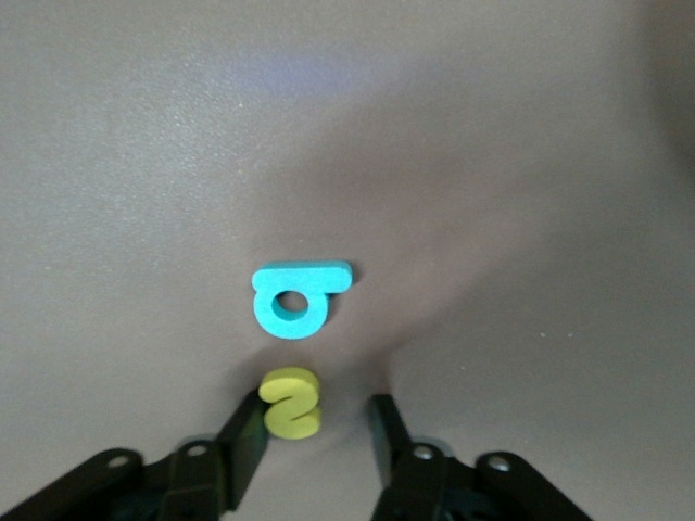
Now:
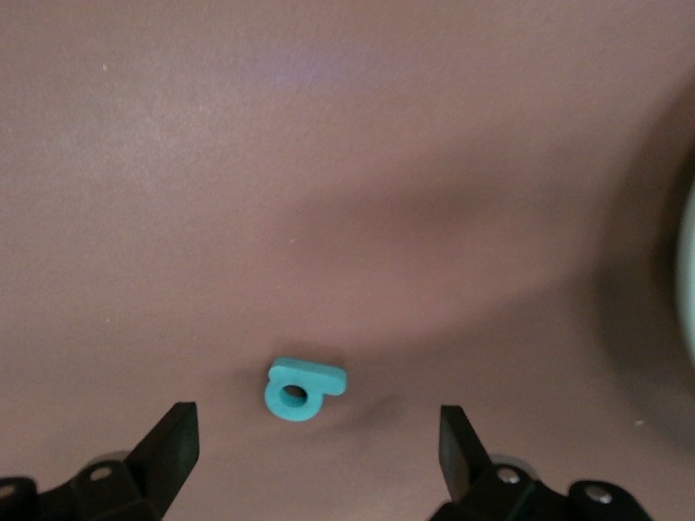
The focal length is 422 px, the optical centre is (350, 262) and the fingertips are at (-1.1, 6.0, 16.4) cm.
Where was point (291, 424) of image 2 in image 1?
[293, 343]
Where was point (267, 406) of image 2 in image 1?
[260, 325]
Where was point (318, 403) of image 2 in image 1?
[323, 307]
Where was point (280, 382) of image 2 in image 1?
[270, 290]
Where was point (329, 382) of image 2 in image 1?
[331, 276]
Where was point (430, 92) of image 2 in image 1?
out of view
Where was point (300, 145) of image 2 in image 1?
out of view
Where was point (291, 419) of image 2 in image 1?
[292, 337]
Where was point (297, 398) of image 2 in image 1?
[295, 311]
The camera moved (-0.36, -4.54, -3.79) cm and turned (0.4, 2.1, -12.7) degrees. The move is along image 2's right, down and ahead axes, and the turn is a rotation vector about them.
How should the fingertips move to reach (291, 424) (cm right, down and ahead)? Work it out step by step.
In image 1: (293, 343)
Lens distortion: small
Without the rotation = (293, 343) rotated by (-0.4, -2.1, 12.7) degrees = (260, 330)
Shift in y = 330 − 424 = -94 px
Pixels from centre = 330 − 262 = 68 px
Depth = (focal length × move down − pixels from centre × move ahead) / shift = (422 × (-4.54) − 68 × (-3.79)) / (-94) = (-1915.88 − (-257.72)) / (-94) = -1658.16 / (-94) = 17.6 cm
Right of the camera = (x − centre x) × depth / focal length = (291 − 350) × 17.6 / 422 = -2.5 cm
Down from the camera = (y − centre y) × depth / focal length = (424 − 262) × 17.6 / 422 = 6.8 cm
Offset = (right, down, depth) − fingertips = (-2.5, 6.8, 17.6) − (-1.1, 6.0, 16.4) = (-1.4, 0.8, 1.2) cm
Is that point where the fingertips would close? maybe
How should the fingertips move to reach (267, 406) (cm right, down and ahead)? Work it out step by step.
In image 1: (260, 325)
Lens distortion: small
Without the rotation = (260, 325) rotated by (-0.4, -2.1, 12.7) degrees = (232, 305)
Shift in y = 305 − 406 = -101 px
Pixels from centre = 305 − 262 = 43 px
Depth = (focal length × move down − pixels from centre × move ahead) / shift = (422 × (-4.54) − 43 × (-3.79)) / (-101) = (-1915.88 − (-162.97)) / (-101) = -1752.91 / (-101) = 17.4 cm
Right of the camera = (x − centre x) × depth / focal length = (267 − 350) × 17.4 / 422 = -3.4 cm
Down from the camera = (y − centre y) × depth / focal length = (406 − 262) × 17.4 / 422 = 5.9 cm
Offset = (right, down, depth) − fingertips = (-3.4, 5.9, 17.4) − (-1.1, 6.0, 16.4) = (-2.3, -0.1, 1.0) cm
Is that point where the fingertips would close? maybe
